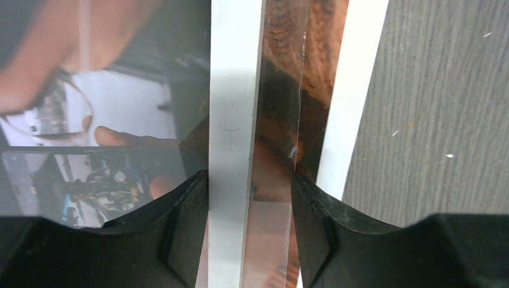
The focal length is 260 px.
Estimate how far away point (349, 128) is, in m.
0.135
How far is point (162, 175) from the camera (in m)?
0.161
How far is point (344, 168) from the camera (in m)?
0.144
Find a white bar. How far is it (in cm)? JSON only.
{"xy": [237, 15], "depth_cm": 11.0}
